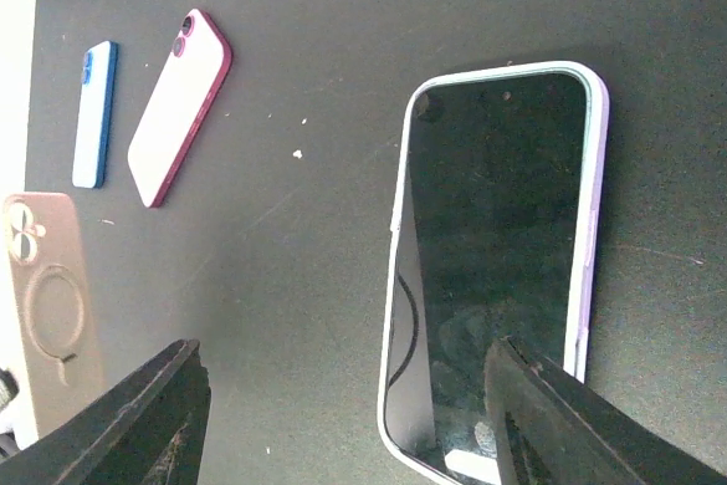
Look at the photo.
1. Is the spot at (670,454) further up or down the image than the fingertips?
down
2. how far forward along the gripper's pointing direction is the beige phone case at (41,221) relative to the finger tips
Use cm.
about 17.2 cm
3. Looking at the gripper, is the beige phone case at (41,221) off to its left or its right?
left
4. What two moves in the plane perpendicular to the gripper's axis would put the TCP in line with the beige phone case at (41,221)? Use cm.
17.7 cm left, 6.7 cm down
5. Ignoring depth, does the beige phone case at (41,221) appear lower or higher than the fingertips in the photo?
higher
